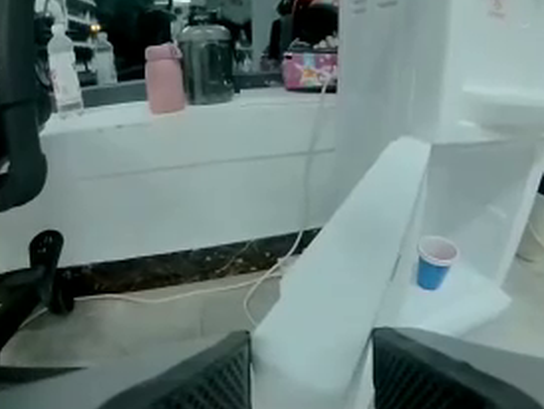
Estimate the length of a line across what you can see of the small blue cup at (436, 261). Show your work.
True span ≈ 9.1 cm
Endpoints: (434, 289), (439, 237)
Span in the image = √((439 − 434)² + (289 − 237)²) = 52 px
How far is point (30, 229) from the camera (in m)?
0.466
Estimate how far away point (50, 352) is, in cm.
42.2
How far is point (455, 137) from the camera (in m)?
0.293
